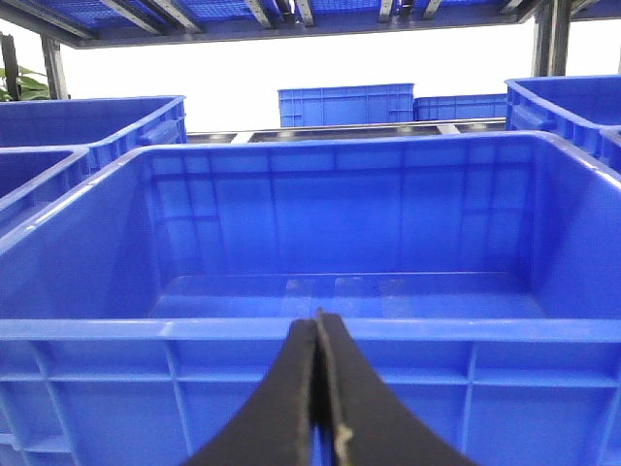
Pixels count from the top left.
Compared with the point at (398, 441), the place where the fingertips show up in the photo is higher.
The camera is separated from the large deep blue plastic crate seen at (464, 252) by 0.532 meters.
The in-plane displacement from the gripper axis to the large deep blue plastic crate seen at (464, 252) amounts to 0.168 meters right and 0.148 meters down.
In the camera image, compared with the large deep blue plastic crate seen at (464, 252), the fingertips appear lower.
